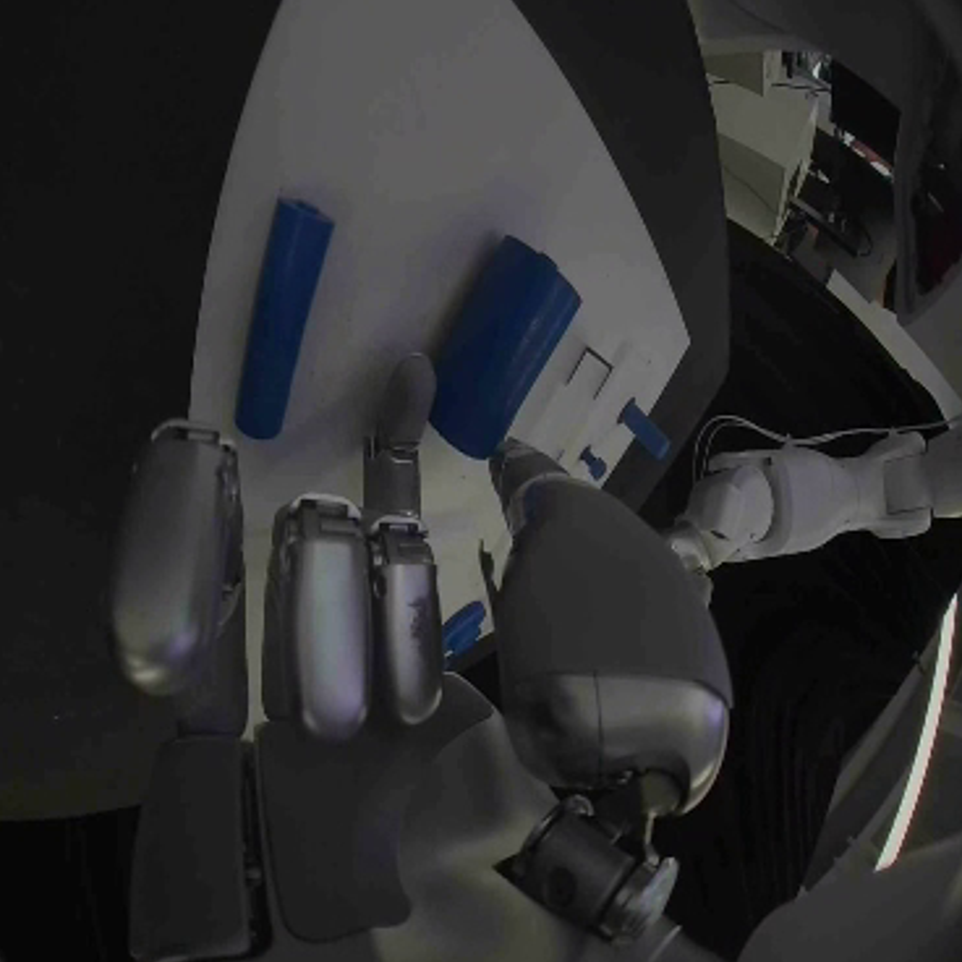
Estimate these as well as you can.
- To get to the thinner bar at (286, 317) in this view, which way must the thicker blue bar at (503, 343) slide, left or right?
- Left.
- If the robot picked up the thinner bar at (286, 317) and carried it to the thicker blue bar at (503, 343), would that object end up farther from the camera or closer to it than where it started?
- Farther.
